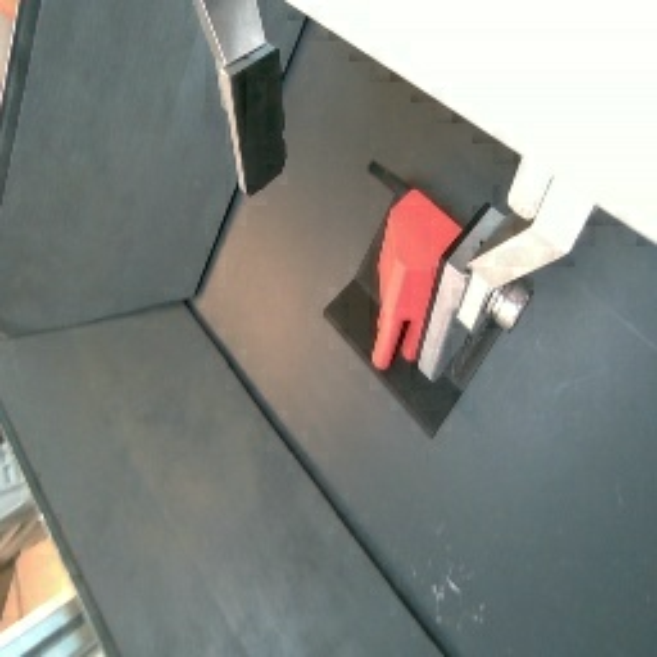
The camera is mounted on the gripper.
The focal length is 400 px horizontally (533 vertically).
camera to point column 145, row 473 distance pls
(in millimetres) -> Approximately 399 millimeters
the depth at point column 547, row 442? (in millimetres) -> Approximately 303 millimeters
Of point column 396, row 632 and point column 29, row 409, which sits deeper in the scene? -> Point column 29, row 409
From where the camera sits, does point column 204, row 553 lie nearer than point column 637, row 347? -> No
Where along the depth axis is point column 227, row 396, counting from the camera? (in millimetres) -> Approximately 431 millimeters
